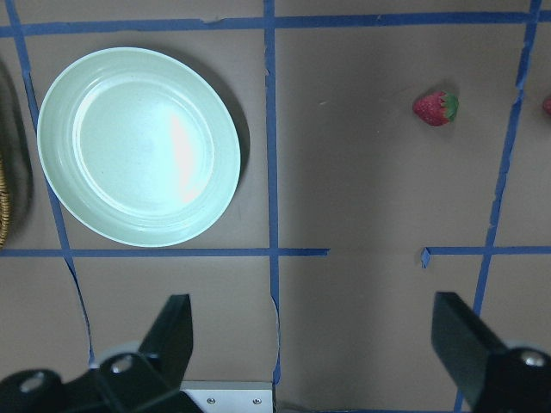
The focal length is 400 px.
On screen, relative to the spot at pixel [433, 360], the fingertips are higher.
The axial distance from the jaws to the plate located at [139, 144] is 26.0 cm.
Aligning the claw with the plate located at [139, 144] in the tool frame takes 16.3 cm to the left and 4.7 cm up.
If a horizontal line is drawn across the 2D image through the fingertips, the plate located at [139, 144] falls above it.
